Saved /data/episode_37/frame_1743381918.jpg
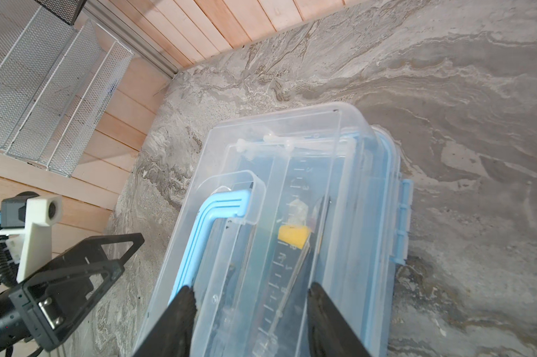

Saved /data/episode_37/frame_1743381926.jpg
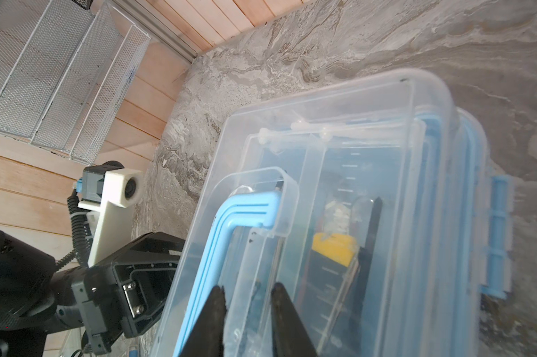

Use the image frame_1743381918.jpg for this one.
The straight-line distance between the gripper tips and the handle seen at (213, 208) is 0.08 m.
